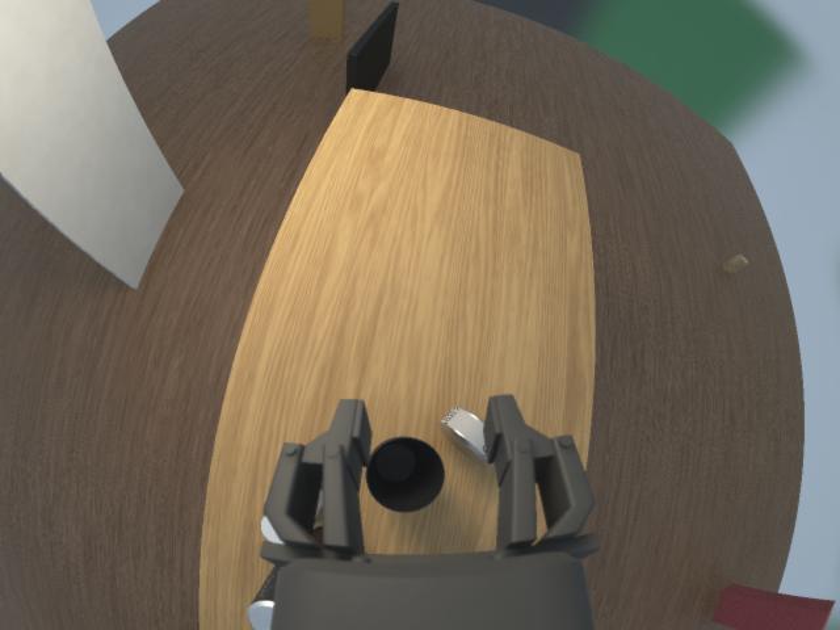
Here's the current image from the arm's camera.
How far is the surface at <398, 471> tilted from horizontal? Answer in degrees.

Approximately 1 deg

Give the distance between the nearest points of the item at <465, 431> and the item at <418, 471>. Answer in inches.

Approximately 1.3 inches

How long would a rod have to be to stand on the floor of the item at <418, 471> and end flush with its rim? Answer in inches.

Approximately 4.0 inches

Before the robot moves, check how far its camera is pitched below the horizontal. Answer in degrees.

Approximately 70 deg

